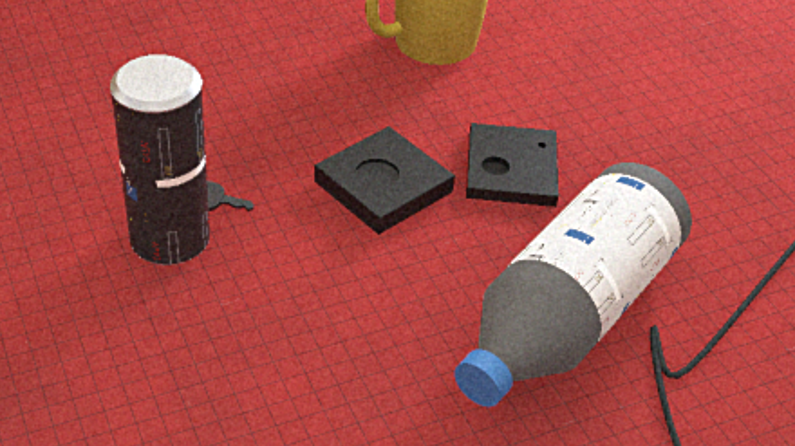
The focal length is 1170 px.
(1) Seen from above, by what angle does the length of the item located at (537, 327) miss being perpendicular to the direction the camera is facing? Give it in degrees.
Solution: Around 53 degrees
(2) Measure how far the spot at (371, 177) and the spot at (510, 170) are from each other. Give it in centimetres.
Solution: Around 9.8 cm
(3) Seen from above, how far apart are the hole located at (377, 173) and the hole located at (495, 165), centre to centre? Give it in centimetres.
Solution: Around 8.5 cm
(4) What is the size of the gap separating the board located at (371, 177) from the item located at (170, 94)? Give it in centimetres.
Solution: Around 8.7 cm
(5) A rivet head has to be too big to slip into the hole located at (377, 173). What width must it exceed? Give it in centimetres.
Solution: Around 3.1 cm
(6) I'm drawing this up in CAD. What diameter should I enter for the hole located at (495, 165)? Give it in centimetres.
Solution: Around 2.0 cm
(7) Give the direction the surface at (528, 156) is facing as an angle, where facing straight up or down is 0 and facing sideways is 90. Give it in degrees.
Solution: Around 0 degrees
